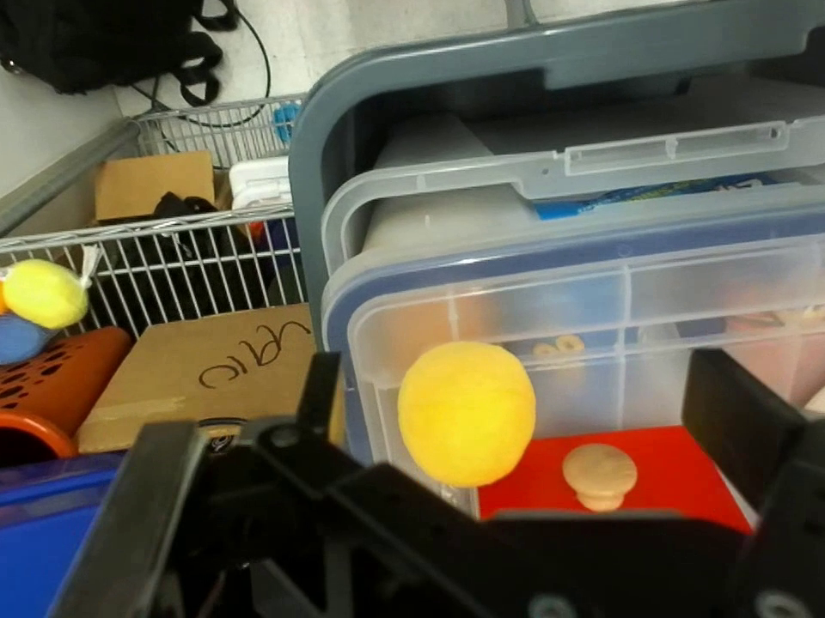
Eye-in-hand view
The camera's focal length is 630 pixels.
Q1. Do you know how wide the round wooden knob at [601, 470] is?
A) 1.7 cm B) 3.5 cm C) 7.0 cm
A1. B

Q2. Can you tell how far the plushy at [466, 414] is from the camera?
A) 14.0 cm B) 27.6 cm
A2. B

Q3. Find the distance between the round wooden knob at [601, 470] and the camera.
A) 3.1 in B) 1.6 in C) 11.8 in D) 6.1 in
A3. C

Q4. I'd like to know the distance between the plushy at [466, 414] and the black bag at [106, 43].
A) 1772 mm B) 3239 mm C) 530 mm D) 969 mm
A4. D

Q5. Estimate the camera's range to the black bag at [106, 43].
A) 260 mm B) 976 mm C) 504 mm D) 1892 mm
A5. B

